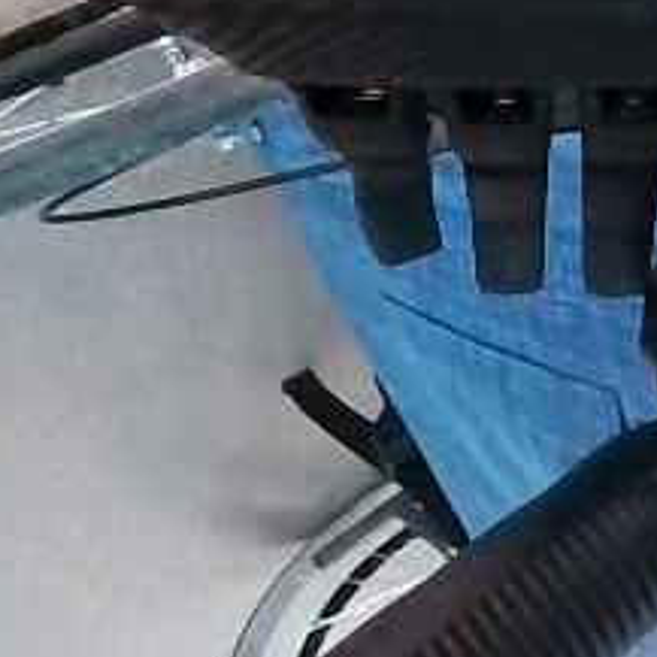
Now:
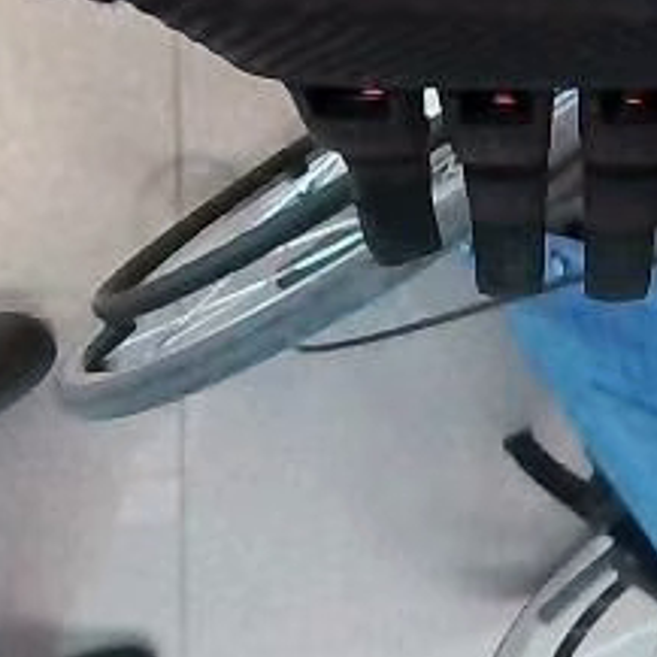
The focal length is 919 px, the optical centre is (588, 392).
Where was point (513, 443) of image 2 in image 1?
[294, 385]
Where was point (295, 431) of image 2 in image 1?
[29, 358]
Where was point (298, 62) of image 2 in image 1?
on the gripper
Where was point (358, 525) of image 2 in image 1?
[104, 466]
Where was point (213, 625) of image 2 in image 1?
out of view
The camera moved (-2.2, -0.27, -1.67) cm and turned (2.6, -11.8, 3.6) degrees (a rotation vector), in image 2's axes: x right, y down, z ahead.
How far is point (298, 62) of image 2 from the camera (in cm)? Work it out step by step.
Match in image 1: it moves with the camera, so can't triangulate
Estimated depth ≈ 7.4 cm
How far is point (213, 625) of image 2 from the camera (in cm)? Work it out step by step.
Match in image 1: out of view, so can't triangulate
Estimated depth ≈ 85.9 cm
